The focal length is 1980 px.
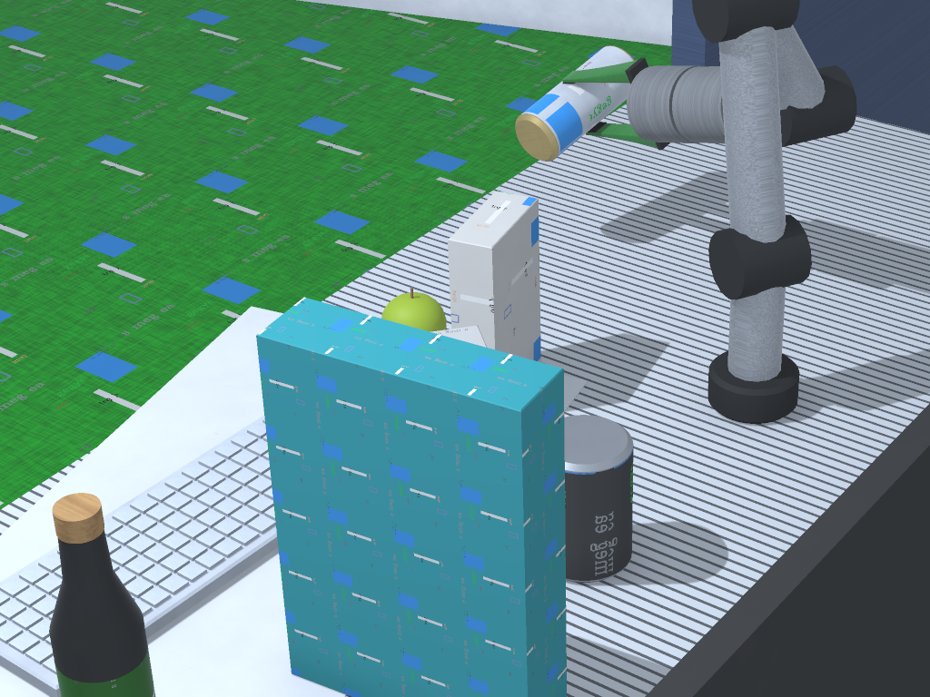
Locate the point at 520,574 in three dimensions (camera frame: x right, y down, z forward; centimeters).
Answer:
(3.6, 14.4, 126.0)

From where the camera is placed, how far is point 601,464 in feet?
4.771

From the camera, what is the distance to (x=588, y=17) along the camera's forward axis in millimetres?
4545

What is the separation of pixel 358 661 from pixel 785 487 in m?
0.415

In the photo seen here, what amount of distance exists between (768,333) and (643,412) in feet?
0.432

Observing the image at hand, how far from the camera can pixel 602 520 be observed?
1.477 m

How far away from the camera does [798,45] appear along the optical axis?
160.5cm

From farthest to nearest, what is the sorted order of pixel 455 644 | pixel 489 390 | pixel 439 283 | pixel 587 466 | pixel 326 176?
pixel 326 176 > pixel 439 283 > pixel 587 466 > pixel 455 644 > pixel 489 390

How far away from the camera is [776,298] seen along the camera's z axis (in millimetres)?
1641

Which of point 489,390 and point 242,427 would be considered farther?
point 242,427

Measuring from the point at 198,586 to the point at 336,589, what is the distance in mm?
180

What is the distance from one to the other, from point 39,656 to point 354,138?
9.164ft

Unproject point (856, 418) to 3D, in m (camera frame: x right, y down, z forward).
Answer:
(0.334, 0.060, 1.688)

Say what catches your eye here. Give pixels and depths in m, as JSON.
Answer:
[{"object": "bottle", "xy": [94, 612], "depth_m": 1.239}, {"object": "can", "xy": [597, 497], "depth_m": 1.465}]

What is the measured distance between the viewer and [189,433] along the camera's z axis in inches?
67.06

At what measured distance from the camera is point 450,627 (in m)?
1.318

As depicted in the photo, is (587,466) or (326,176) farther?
(326,176)

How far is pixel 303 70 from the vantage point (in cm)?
445.6
